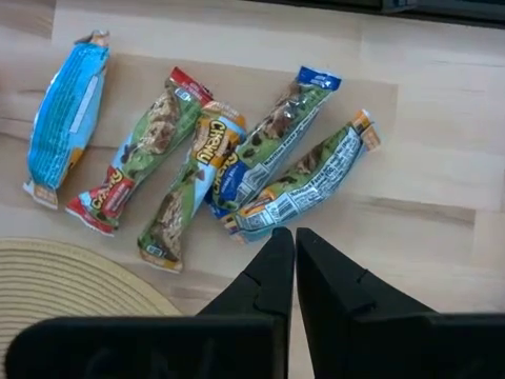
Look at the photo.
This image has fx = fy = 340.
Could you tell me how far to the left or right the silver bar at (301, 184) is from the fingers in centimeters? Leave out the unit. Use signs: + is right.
1.4
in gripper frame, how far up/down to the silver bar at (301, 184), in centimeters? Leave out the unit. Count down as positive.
2.9
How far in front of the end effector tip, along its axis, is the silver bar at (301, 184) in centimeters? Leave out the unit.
13.6
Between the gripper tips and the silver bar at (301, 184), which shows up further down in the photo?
the gripper tips
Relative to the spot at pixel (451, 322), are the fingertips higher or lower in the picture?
higher
